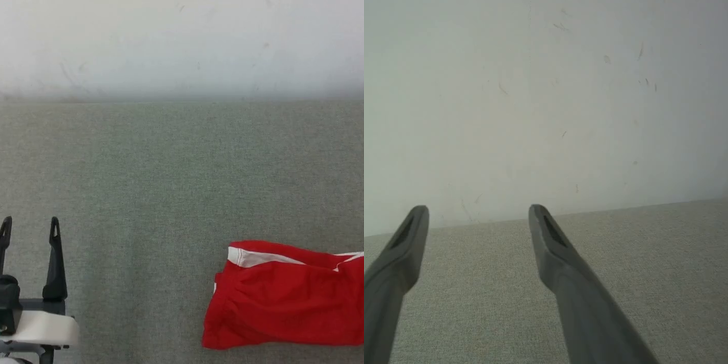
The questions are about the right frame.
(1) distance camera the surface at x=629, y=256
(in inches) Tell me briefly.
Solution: Looking through the camera, the surface at x=629, y=256 is about 14.1 inches away.
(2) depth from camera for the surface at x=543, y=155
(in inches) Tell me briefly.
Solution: The surface at x=543, y=155 sits 22.7 inches from the camera.
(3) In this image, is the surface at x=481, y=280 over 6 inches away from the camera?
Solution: Yes
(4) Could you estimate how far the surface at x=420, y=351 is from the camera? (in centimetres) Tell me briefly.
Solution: Along the camera's viewing axis, the surface at x=420, y=351 is 22.8 centimetres out.
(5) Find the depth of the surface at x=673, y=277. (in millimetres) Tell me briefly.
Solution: The surface at x=673, y=277 is at a depth of 321 millimetres.
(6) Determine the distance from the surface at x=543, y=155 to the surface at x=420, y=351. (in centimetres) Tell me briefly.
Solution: As the crow flies, the surface at x=543, y=155 to the surface at x=420, y=351 is 43.0 centimetres.
